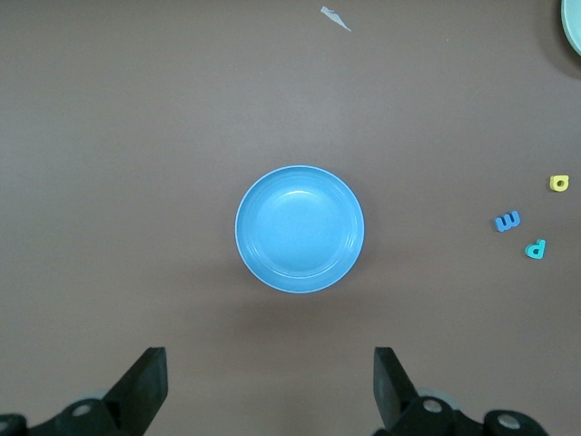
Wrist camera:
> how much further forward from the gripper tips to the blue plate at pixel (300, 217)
39.5 centimetres in the pointing direction.
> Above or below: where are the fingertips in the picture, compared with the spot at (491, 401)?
The fingertips appear above the spot at (491, 401) in the picture.
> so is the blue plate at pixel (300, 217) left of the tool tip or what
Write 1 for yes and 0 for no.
0
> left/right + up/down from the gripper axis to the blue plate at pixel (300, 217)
Shift 2.0 centimetres to the right and 3.5 centimetres up.
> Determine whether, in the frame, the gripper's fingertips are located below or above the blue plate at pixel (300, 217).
The gripper's fingertips appear below the blue plate at pixel (300, 217) in the frame.
